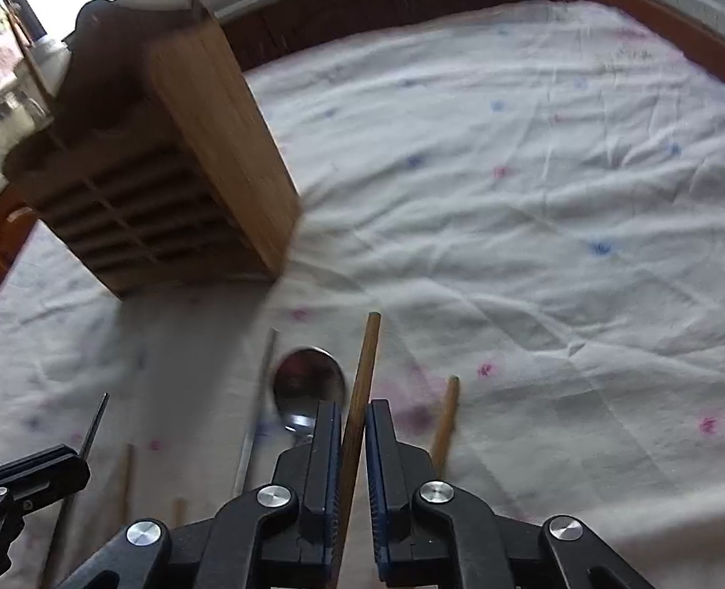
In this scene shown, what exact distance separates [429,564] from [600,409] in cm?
10.3

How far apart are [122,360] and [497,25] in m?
0.46

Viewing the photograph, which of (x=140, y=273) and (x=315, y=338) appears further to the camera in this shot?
(x=140, y=273)

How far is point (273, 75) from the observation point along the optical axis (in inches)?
16.91

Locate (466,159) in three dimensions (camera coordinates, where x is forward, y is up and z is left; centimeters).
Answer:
(24.6, 8.3, -6.4)

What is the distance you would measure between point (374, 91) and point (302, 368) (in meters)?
0.28

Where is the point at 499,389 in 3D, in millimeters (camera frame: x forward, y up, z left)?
(152, -36, -52)

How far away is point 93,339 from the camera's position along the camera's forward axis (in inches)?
9.91

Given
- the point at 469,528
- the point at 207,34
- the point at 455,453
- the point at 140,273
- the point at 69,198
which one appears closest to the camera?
the point at 469,528

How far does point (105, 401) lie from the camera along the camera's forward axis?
0.692 feet

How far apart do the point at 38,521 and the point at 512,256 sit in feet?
0.99

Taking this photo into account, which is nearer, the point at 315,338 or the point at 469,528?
the point at 469,528

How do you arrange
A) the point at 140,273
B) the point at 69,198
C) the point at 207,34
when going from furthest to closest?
the point at 140,273 → the point at 69,198 → the point at 207,34

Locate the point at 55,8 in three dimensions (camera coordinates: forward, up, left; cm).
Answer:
(137.3, 150.6, 157.0)

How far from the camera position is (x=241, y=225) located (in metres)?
0.20

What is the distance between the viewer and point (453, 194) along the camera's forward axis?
0.753 ft

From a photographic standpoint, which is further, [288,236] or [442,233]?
[288,236]

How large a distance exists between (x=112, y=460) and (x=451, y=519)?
0.636 ft

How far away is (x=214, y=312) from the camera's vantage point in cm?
22.8

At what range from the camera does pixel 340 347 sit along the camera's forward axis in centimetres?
18.8

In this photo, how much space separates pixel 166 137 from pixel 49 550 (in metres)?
0.23

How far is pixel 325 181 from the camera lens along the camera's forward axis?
276 mm

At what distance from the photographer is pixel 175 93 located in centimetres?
15.3
